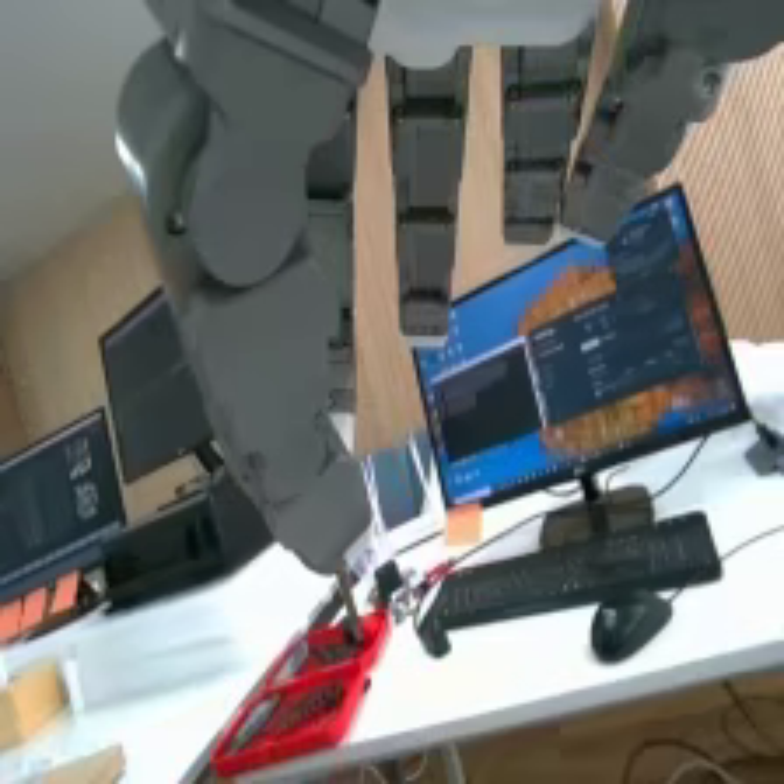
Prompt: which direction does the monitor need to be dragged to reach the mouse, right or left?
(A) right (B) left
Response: A

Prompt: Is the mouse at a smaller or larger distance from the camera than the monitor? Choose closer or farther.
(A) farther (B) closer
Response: B

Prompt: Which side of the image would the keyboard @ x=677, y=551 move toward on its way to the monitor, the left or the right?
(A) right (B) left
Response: B

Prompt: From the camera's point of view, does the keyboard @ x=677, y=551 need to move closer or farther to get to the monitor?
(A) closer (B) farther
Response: B

